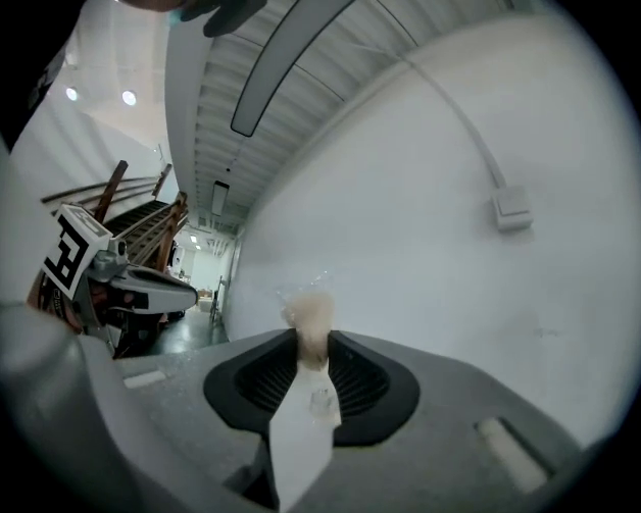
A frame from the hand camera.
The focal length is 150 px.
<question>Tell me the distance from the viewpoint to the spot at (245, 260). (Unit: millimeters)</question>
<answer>about 2134 mm</answer>
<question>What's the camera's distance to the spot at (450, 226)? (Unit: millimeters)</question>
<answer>about 326 mm</answer>
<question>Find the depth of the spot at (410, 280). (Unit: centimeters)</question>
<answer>about 38.9 cm</answer>
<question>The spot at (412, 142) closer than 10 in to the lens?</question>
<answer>no</answer>
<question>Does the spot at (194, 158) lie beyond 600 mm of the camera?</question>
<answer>yes</answer>
